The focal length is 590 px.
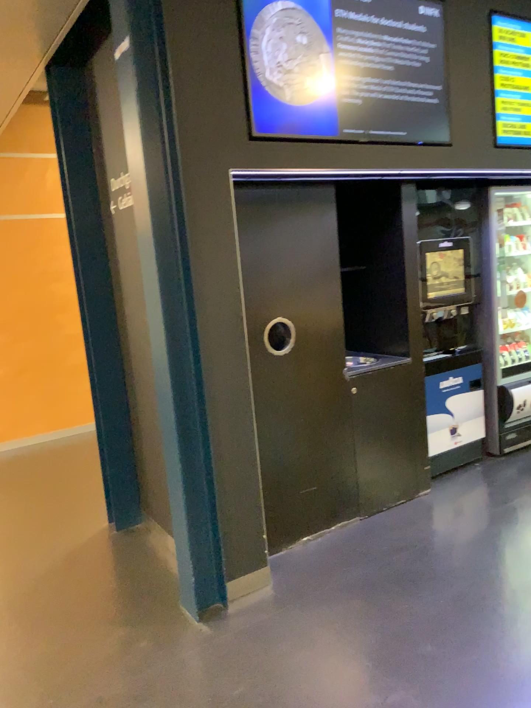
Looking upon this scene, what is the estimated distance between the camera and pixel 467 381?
12.7 ft

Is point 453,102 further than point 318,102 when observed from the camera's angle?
Yes

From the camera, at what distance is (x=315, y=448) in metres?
3.11

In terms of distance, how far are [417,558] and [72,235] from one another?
99.2 inches

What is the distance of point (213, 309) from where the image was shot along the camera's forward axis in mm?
2457

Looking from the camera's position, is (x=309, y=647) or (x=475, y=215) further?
(x=475, y=215)

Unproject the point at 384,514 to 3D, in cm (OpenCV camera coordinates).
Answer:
(68, 95, 331)

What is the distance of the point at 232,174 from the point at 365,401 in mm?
1472

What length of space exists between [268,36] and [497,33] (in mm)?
1569

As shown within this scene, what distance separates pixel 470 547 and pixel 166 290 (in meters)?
1.90

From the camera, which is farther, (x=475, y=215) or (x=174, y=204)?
(x=475, y=215)

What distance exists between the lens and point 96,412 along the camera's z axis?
3.42 metres

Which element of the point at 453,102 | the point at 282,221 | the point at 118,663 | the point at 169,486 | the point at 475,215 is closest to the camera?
the point at 118,663

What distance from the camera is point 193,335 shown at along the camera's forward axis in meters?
2.41

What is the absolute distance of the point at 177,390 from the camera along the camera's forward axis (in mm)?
2406

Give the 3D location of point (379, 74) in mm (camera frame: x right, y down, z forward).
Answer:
(565, -1339, 2896)

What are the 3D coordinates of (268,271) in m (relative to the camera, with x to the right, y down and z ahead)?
(0.02, -0.37, 2.87)

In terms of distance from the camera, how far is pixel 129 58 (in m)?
2.29

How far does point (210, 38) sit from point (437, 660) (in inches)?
99.6

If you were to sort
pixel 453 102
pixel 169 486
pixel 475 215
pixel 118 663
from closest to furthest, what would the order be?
1. pixel 118 663
2. pixel 169 486
3. pixel 453 102
4. pixel 475 215

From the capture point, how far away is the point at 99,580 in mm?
2863

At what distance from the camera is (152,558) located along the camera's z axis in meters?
3.03

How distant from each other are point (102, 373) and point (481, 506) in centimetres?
226
